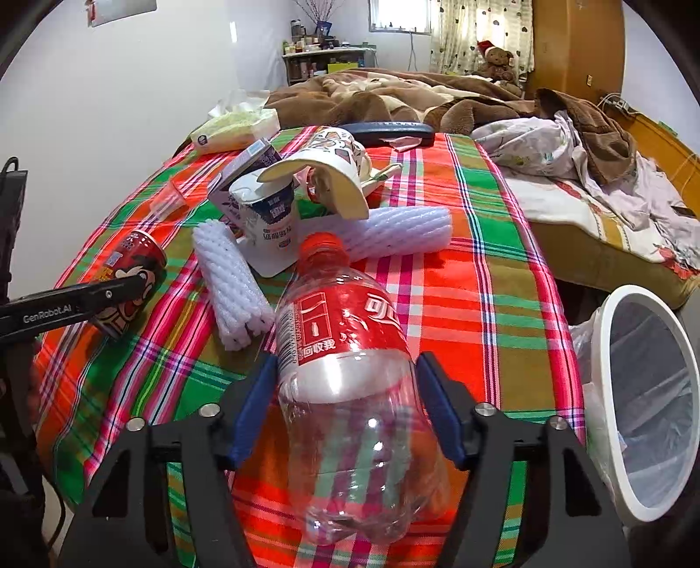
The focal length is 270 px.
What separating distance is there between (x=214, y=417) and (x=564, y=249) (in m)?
0.680

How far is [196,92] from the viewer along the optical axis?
100.9 centimetres

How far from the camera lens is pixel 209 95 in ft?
3.614

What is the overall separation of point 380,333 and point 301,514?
0.256 ft

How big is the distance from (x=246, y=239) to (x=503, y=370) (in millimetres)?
203

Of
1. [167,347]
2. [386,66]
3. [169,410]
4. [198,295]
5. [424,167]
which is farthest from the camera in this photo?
[386,66]

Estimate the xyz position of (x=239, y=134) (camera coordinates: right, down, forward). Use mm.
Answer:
(-162, -245, 350)

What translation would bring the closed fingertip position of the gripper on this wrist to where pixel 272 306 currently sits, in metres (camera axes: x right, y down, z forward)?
(-0.048, -0.026, 0.047)

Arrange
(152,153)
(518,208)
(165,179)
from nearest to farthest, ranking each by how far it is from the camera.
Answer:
(518,208)
(165,179)
(152,153)

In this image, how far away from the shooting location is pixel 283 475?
0.357 ft

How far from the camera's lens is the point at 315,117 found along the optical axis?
48.4cm

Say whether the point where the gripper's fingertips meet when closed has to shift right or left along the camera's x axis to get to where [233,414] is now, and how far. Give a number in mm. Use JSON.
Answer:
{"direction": "left", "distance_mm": 36}

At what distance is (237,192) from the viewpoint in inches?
6.58

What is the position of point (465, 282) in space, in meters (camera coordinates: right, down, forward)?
(0.087, -0.006, 0.178)

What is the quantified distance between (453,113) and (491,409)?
59.8 centimetres

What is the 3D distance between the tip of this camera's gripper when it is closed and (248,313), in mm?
58

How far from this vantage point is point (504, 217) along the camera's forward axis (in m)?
0.226

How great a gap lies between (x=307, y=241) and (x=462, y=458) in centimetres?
13.6

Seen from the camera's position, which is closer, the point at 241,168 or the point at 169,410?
the point at 169,410

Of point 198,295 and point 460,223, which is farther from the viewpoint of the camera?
point 460,223

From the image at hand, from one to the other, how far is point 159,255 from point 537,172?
0.759 metres

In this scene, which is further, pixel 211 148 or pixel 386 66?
pixel 386 66

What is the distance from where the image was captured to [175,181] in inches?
13.16

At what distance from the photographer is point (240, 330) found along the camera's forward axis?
140 millimetres

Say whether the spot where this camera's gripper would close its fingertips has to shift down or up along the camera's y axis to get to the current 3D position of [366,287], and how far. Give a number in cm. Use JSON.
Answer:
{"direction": "up", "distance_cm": 3.7}

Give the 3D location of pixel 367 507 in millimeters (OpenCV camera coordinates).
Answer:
(8, 72, 67)

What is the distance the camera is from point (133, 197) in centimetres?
32.0
